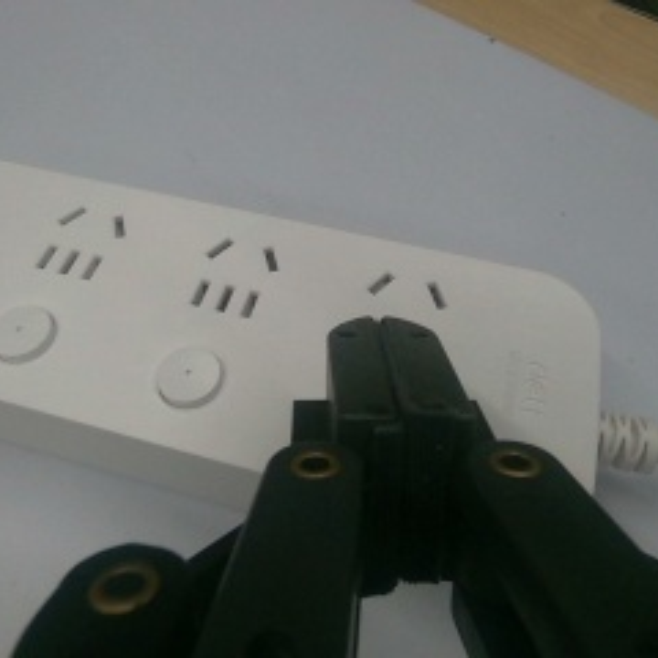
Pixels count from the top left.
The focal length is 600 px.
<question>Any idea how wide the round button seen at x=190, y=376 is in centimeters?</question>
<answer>1.4cm</answer>
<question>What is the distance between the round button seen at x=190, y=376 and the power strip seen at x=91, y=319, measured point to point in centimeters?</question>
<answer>3.0cm</answer>
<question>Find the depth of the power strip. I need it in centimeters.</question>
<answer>14.1cm</answer>
